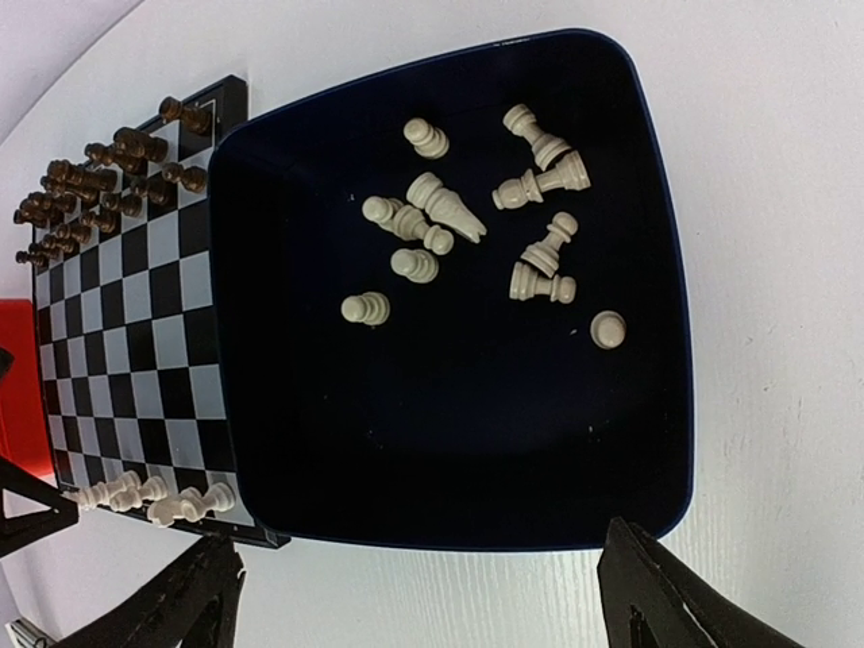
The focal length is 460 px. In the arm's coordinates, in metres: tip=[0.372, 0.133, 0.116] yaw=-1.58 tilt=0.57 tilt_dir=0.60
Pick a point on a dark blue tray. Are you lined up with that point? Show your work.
Dark blue tray: at (466, 424)
Where the gripper would land: (508, 436)
Offset right in the image: about -0.020 m
Offset up in the image: about 0.005 m
Image right, in the arm's axes = (cos(yaw), sin(yaw)) = (cos(-1.58), sin(-1.58)) = (-0.009, -1.000)
Image up, in the arm's axes = (-sin(yaw), cos(yaw)) = (1.000, -0.009)
Move = offset right * image right + offset up * image up = -0.020 * (-0.009, -1.000) + 0.005 * (1.000, -0.009) = (0.005, 0.020) m
New position = tip + move = (0.372, 0.133) + (0.005, 0.020) = (0.377, 0.153) m
Length of the move = sqrt(0.005^2 + 0.020^2) = 0.021 m
Lined up (within 0.02 m)? 0.021 >= 0.02, so no
